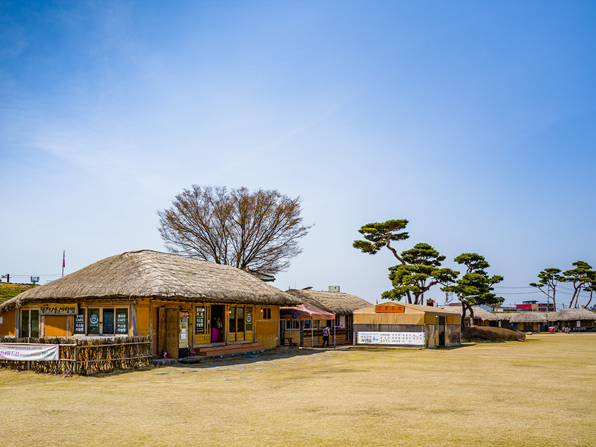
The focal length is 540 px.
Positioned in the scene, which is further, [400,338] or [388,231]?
[388,231]

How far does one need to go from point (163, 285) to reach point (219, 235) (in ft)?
68.1

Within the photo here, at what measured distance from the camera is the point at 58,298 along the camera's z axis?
76.2 feet

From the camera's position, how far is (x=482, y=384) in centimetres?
1502

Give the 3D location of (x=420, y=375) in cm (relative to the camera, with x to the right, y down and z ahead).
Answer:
(396, 493, 1737)

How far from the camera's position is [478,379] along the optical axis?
53.0 ft

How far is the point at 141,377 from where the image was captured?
1724 centimetres

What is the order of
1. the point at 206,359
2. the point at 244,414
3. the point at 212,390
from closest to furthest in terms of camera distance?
the point at 244,414 → the point at 212,390 → the point at 206,359

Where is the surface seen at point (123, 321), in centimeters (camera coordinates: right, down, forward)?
(-731, 411, 2266)

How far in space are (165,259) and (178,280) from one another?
379cm

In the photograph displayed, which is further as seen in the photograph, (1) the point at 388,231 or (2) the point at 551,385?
(1) the point at 388,231

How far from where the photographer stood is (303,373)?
18545 millimetres

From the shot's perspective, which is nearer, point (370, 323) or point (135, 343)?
point (135, 343)

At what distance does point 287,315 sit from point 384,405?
69.9ft

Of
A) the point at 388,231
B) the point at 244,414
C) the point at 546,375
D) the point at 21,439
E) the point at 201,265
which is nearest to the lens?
the point at 21,439

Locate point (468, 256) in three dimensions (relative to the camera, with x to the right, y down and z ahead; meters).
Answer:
(14.76, 2.90, 46.43)

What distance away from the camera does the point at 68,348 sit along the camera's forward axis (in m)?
17.5

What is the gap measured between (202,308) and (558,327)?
6215cm

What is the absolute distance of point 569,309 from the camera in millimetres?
73930

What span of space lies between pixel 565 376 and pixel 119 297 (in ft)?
54.3

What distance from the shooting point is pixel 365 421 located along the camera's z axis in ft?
32.7

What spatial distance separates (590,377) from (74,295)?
19.7m

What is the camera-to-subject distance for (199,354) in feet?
78.3
